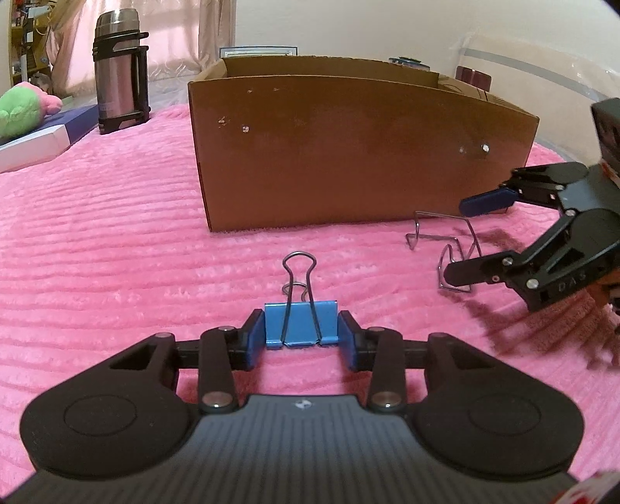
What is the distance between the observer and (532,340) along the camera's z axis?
0.504 ft

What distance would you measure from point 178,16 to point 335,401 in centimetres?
219.1

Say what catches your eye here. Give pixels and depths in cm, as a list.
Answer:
- blue binder clip (300, 324): 14.8 cm
- cardboard box (360, 144): 20.5 cm

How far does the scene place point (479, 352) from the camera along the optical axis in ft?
0.247

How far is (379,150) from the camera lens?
0.211 metres

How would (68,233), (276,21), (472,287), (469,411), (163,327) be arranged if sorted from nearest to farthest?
(469,411) < (163,327) < (472,287) < (68,233) < (276,21)

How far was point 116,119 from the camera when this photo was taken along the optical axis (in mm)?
494

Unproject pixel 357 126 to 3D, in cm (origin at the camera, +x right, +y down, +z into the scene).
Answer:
(4.0, -8.6, 19.5)

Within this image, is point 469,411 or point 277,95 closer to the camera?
point 469,411

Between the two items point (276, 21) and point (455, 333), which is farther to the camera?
point (276, 21)

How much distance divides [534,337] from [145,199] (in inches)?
14.91

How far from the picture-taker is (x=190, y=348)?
0.094 m

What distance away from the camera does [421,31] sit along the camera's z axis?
1.130 meters

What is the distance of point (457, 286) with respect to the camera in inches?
7.78

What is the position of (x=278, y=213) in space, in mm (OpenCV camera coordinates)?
(-19, -27, 236)

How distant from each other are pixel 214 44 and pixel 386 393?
205.3 cm

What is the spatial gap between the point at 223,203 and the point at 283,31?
124.1 cm

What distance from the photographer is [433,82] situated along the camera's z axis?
36.6cm
